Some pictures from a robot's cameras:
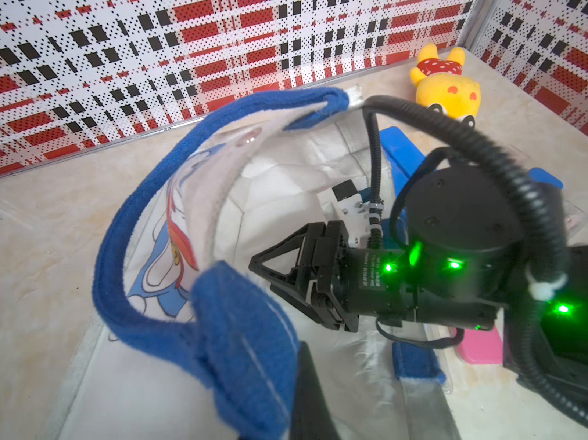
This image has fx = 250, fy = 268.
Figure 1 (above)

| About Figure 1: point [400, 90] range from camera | 591 mm |
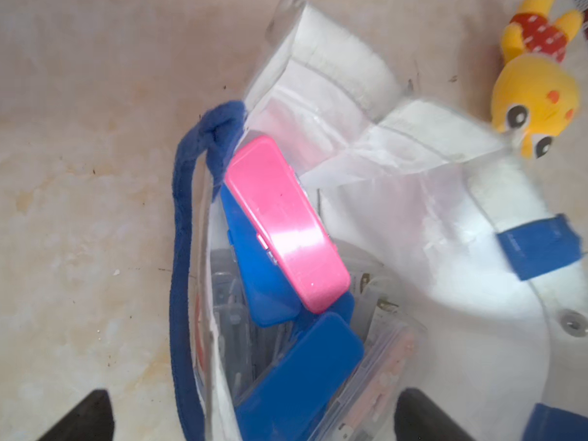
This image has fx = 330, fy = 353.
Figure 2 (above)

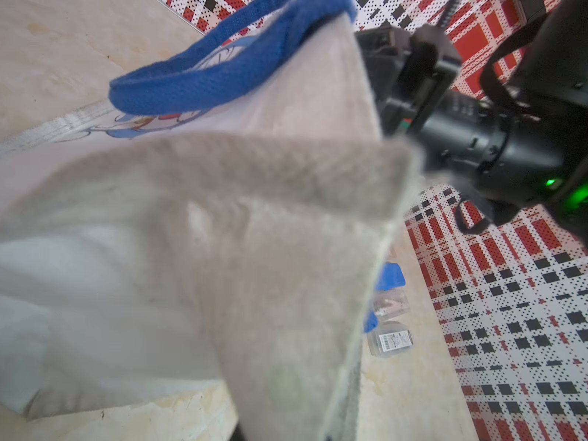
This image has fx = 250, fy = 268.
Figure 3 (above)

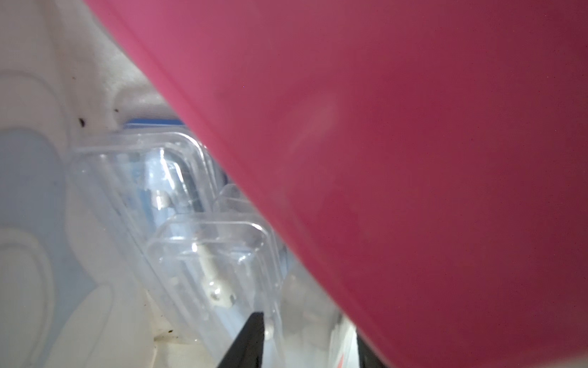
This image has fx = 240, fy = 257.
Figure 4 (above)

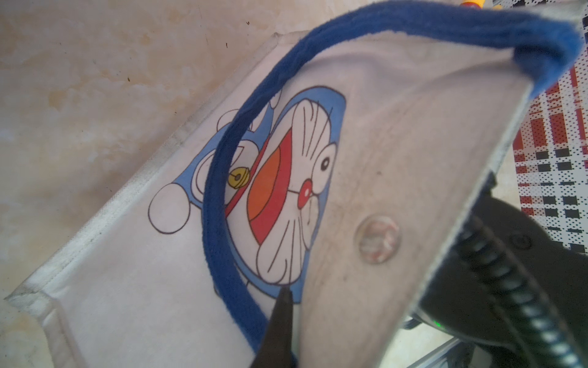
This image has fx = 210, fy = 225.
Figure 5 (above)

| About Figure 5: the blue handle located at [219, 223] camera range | 147 mm |
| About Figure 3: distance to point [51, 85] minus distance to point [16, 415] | 104 mm |
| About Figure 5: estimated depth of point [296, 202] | 115 mm |
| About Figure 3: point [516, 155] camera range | 163 mm |
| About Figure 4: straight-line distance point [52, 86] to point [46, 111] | 9 mm |
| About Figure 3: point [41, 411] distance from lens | 161 mm |
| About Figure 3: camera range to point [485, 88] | 188 mm |
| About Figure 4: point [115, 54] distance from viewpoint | 98 mm |
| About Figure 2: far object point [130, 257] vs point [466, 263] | point [130, 257] |
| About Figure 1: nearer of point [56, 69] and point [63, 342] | point [63, 342] |
